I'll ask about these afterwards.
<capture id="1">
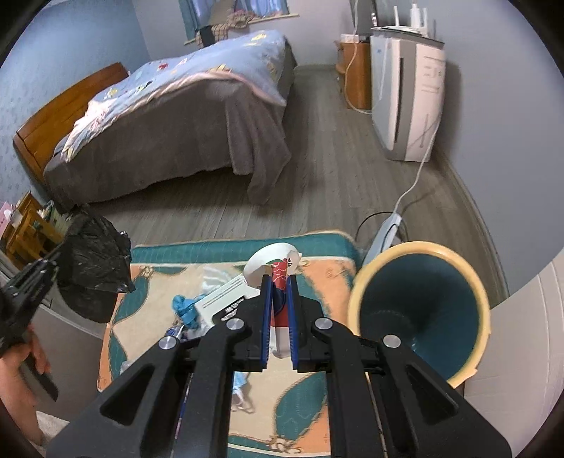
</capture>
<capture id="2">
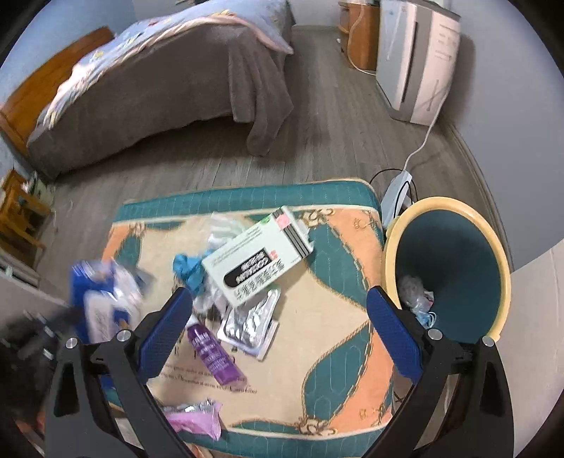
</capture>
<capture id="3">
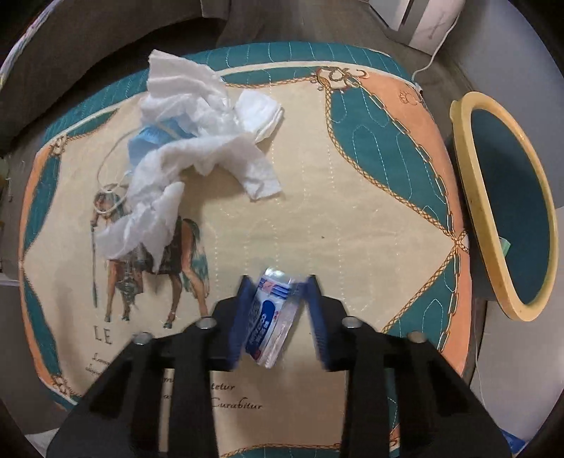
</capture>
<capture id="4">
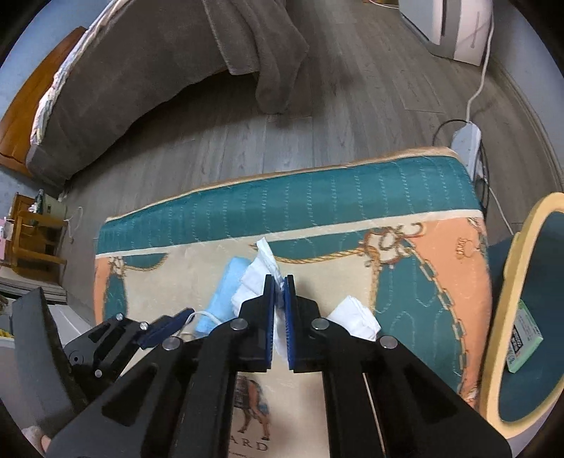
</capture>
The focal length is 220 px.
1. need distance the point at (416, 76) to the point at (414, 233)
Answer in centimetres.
About 61.2 centimeters apart.
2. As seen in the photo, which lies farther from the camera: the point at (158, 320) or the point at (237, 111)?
The point at (237, 111), by depth.
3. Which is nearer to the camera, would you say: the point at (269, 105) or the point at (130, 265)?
the point at (130, 265)
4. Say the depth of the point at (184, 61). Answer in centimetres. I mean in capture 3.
Roughly 9.3 centimeters.
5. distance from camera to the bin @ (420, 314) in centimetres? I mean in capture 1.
Its depth is about 41.2 centimeters.
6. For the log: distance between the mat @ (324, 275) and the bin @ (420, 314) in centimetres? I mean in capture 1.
Just about 29.7 centimeters.
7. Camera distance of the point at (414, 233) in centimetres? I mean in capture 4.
13.9 centimeters from the camera.
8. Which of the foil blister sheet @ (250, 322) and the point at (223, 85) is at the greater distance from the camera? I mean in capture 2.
The point at (223, 85) lies farther out.
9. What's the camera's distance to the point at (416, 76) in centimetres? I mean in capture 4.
The point at (416, 76) sits about 41.8 centimeters away.
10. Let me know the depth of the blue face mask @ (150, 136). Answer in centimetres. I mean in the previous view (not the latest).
Somewhere near 11.3 centimeters.
